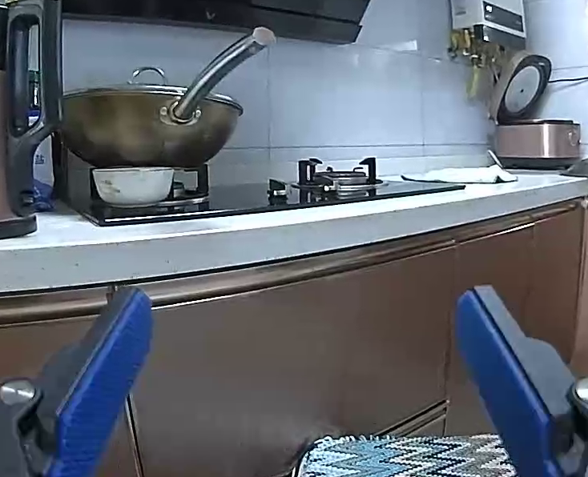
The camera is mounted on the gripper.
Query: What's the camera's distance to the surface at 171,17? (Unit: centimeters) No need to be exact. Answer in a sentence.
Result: Along the camera's viewing axis, the surface at 171,17 is 98 centimeters out.
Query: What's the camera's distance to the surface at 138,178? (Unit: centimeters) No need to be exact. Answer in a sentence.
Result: Along the camera's viewing axis, the surface at 138,178 is 61 centimeters out.
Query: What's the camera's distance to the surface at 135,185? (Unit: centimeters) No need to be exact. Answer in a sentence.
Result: Along the camera's viewing axis, the surface at 135,185 is 61 centimeters out.
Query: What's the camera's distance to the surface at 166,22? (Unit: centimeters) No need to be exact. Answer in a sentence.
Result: Along the camera's viewing axis, the surface at 166,22 is 103 centimeters out.
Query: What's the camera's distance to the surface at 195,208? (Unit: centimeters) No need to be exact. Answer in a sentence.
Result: Along the camera's viewing axis, the surface at 195,208 is 70 centimeters out.
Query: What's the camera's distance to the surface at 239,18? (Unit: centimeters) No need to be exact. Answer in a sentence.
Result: Along the camera's viewing axis, the surface at 239,18 is 106 centimeters out.
